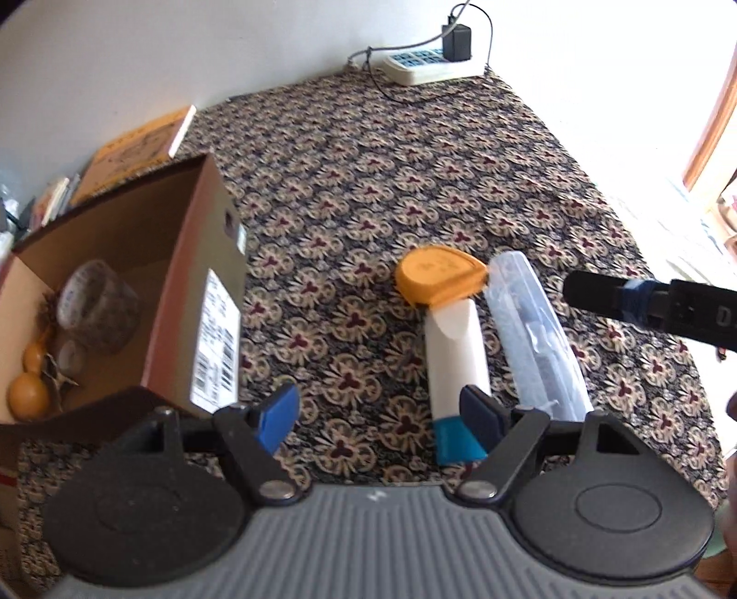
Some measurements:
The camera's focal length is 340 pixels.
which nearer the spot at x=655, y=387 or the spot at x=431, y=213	The spot at x=655, y=387.
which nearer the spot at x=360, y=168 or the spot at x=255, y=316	The spot at x=255, y=316.
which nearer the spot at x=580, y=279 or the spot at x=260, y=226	The spot at x=580, y=279.
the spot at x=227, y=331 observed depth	24 centimeters.
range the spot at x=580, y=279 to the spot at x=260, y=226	30 centimeters.
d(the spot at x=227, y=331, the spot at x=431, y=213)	22 centimeters.
